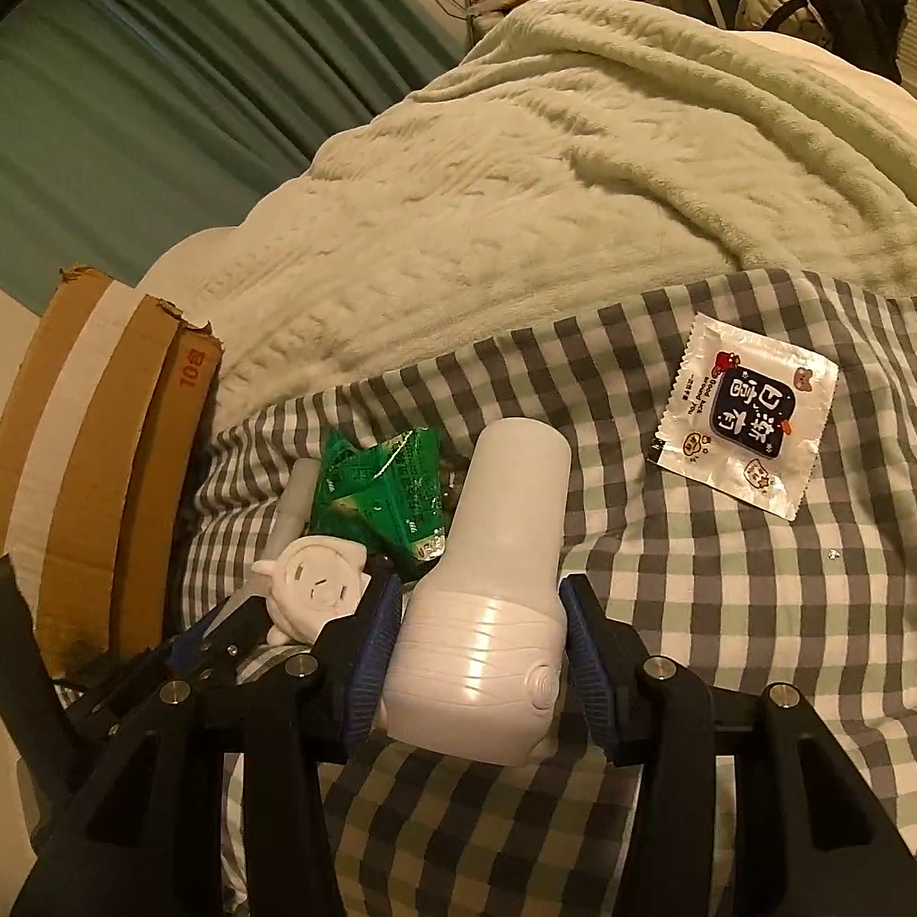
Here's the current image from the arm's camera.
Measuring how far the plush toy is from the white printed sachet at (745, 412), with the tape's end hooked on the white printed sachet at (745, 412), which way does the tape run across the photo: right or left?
left
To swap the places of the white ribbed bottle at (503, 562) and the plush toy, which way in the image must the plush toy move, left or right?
right
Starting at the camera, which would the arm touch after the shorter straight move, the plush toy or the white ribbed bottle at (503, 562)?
the white ribbed bottle
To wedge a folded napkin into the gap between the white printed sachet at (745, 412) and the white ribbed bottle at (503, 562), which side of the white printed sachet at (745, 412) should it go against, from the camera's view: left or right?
left
